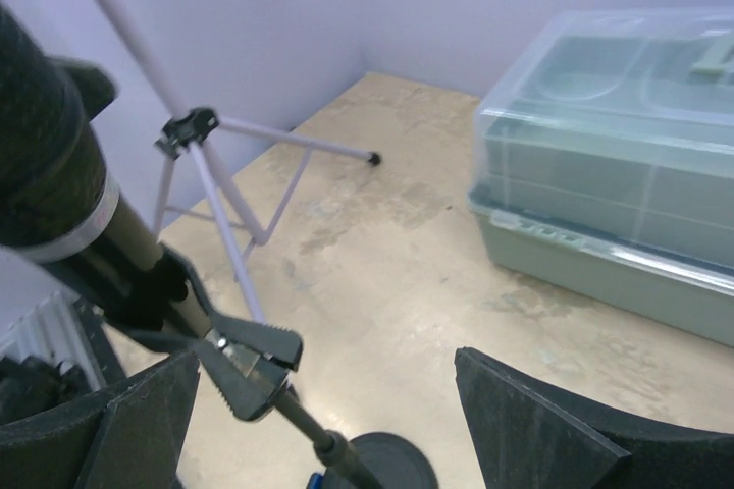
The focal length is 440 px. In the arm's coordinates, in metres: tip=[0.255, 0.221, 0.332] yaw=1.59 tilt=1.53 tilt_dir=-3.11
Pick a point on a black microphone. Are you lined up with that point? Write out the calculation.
Black microphone: at (2, 177)
Going straight down, the gripper lands: below the picture
Gap right in the picture ≈ -0.053 m
Gap up in the picture ≈ 0.009 m
Picture right, in the arm's axes = (cos(yaw), sin(yaw)) = (cos(1.59), sin(1.59)) = (-0.019, 1.000)
Picture up, in the arm's axes = (-sin(yaw), cos(yaw)) = (-1.000, -0.019)
Move = gap right · picture right + gap up · picture up = -0.053 · (-0.019, 1.000) + 0.009 · (-1.000, -0.019) = (-0.008, -0.053) m
New position = tip + move = (0.255, 0.221) + (-0.008, -0.053) = (0.247, 0.168) m
Distance to move = √((-0.008)² + (-0.053)²) = 0.054 m
Lined up (within 0.02 m)? 0.054 ≥ 0.02, so no
